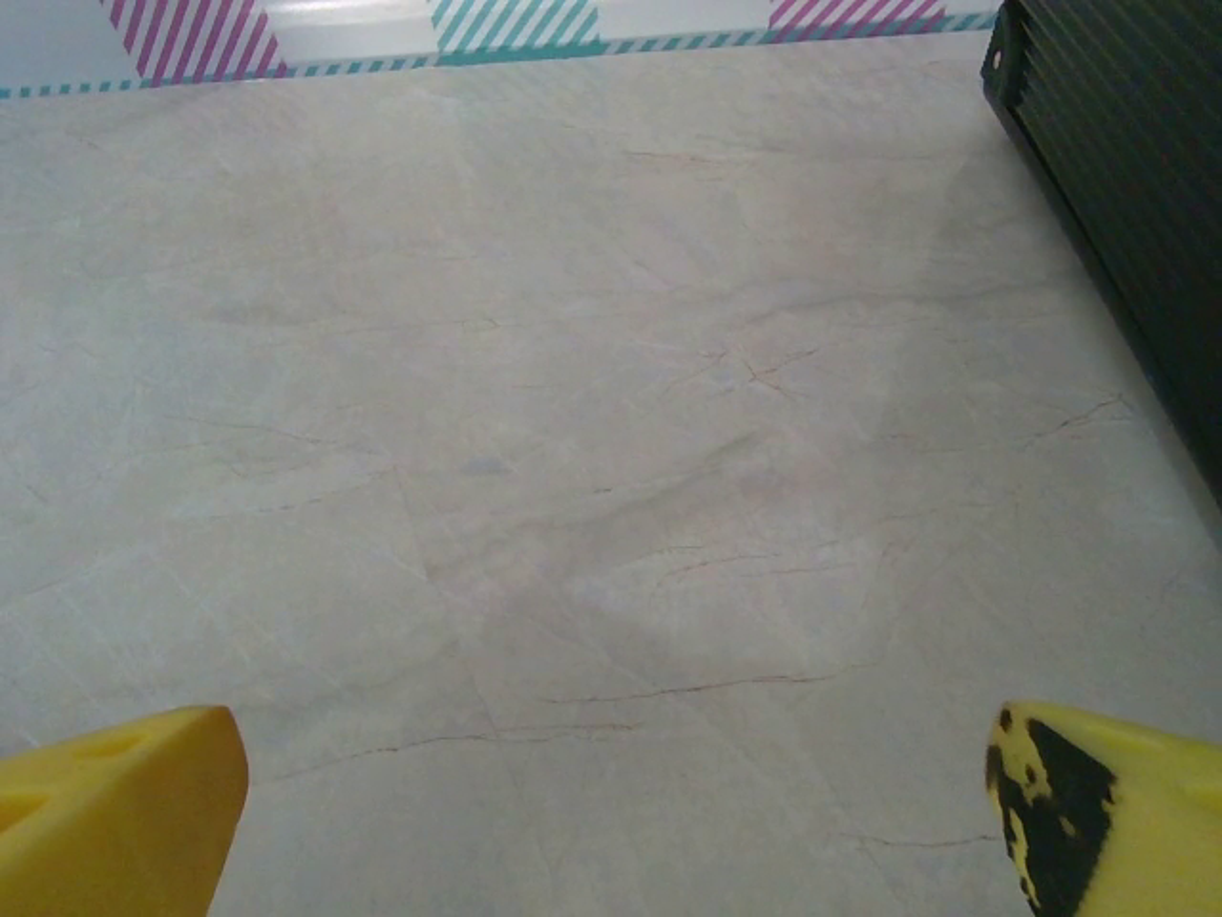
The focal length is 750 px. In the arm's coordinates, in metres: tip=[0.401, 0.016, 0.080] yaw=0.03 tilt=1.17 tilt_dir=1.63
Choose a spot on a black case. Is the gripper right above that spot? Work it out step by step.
Black case: pixel (1127, 211)
Where the gripper would land: (639, 870)
Error right in the image ≈ 0.138 m
Error up in the image ≈ 0.148 m
Image right, in the arm's axes = (cos(yaw), sin(yaw)) = (cos(0.03), sin(0.03)) = (1.000, 0.030)
Image up, in the arm's axes = (-sin(yaw), cos(yaw)) = (-0.030, 1.000)
Move = error right × image right + error up × image up = 0.138 × (1.000, 0.030) + 0.148 × (-0.030, 1.000) = (0.134, 0.152) m
Goal = tip + move = (0.401, 0.016) + (0.134, 0.152) = (0.535, 0.168) m
Length of the move = √(0.134² + 0.152²) = 0.203 m
Lined up (within 0.02 m)? 0.203 ≥ 0.02, so no
